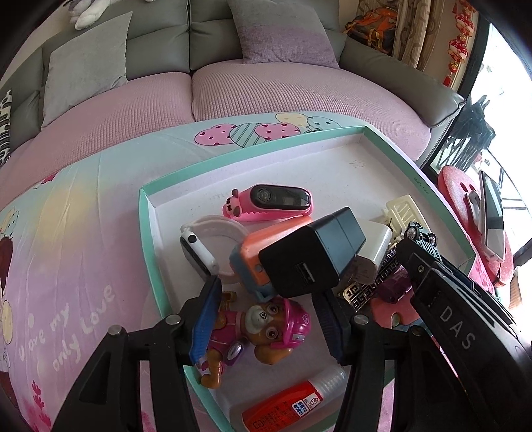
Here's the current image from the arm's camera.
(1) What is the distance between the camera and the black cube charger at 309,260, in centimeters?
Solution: Approximately 9.0 centimeters.
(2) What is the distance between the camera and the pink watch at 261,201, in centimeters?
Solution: Approximately 13.2 centimeters.
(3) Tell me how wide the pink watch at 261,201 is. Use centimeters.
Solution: I'd say 2.6 centimeters.
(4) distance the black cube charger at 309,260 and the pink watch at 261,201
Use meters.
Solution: 0.057 meters
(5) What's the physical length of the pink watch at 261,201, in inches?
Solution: I'd say 2.5 inches.
